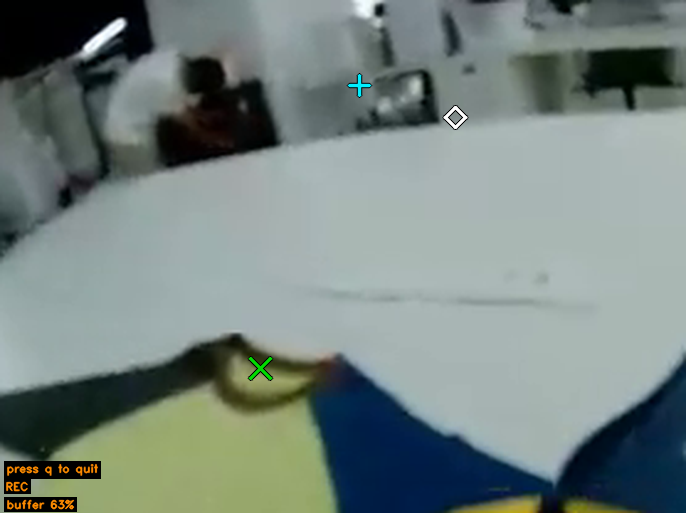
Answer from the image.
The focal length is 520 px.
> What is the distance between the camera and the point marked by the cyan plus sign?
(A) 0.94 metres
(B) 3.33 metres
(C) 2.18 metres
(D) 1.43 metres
(B)
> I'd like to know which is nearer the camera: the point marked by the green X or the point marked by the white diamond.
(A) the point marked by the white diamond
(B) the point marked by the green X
(B)
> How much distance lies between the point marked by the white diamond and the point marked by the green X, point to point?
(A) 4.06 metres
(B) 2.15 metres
(B)
